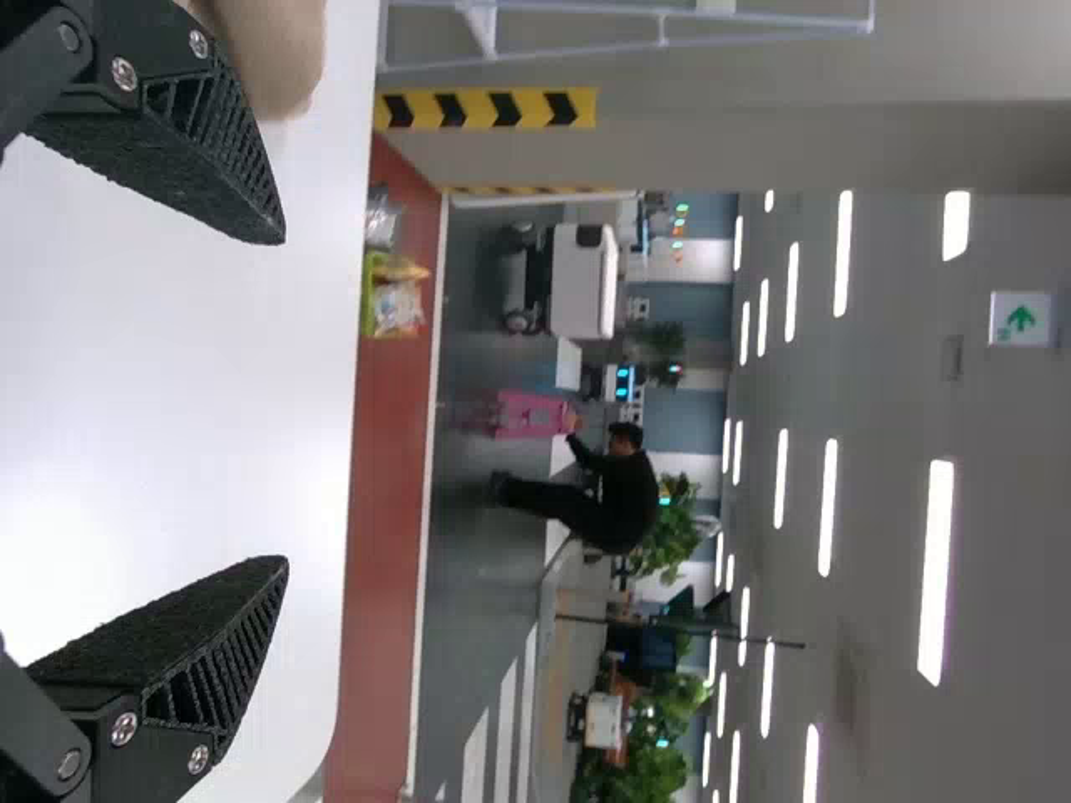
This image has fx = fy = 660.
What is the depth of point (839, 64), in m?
1.97
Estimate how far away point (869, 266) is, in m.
5.41
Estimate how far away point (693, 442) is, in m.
9.77
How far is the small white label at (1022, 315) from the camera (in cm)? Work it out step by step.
Real span ≈ 21.6 cm
Edge pixels: (1021, 344), (1023, 293)
Span in pixels = √((1023 − 1021)² + (344 − 293)²) = 51 px
Depth = focal length × real span / span in pixels = 660 × 21.6 / 51 = 279.5 cm
